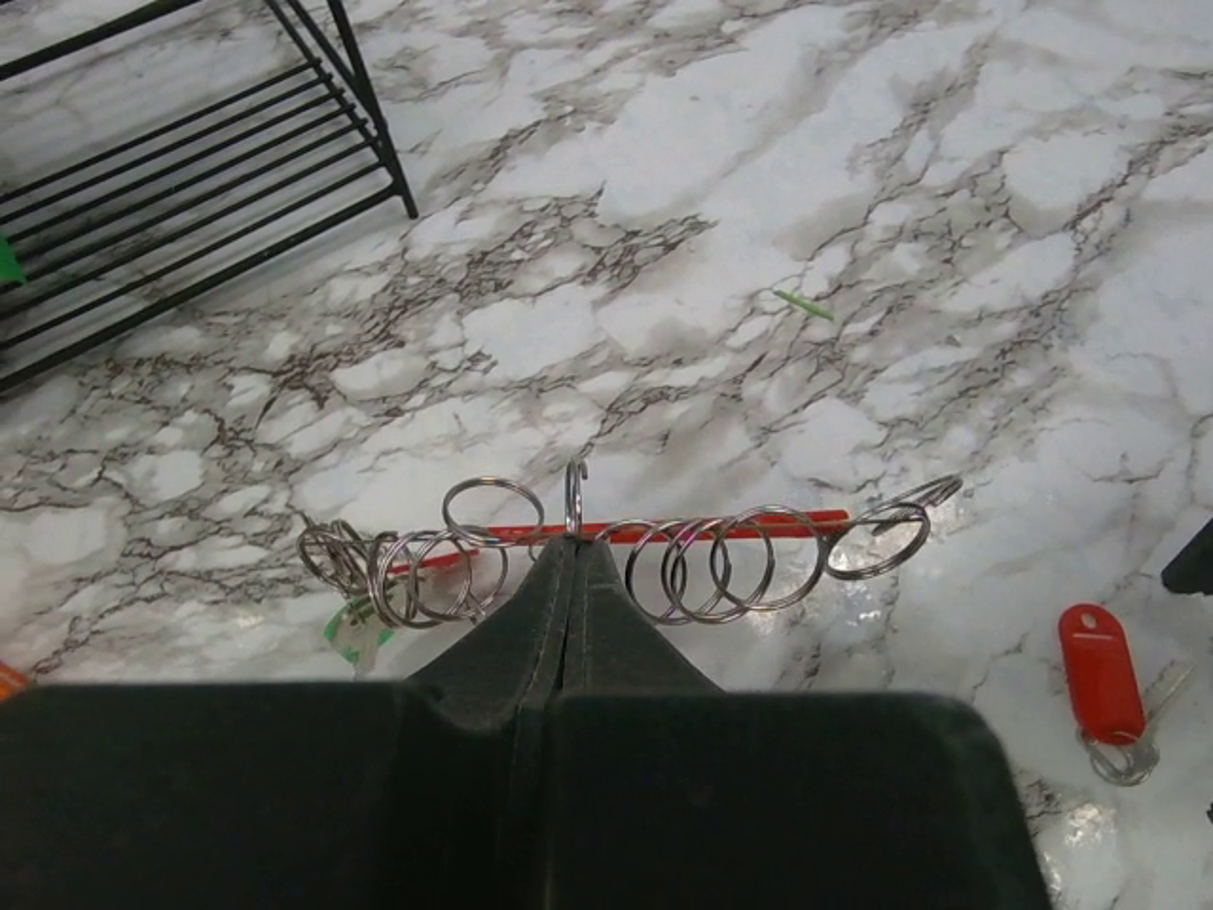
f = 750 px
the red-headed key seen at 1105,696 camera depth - 252 mm
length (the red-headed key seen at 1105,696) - 48 mm
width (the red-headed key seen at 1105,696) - 23 mm
